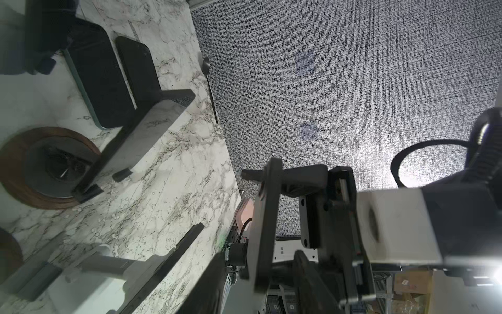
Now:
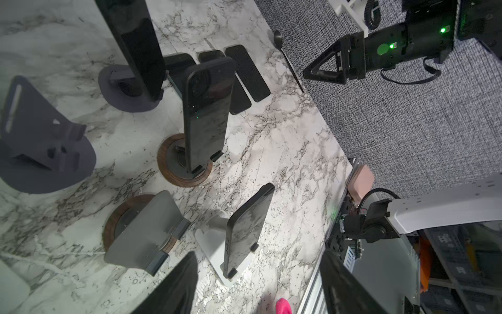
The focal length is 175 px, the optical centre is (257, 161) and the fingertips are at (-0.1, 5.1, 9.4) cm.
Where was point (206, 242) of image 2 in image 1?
[69, 296]
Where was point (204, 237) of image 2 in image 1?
[67, 288]
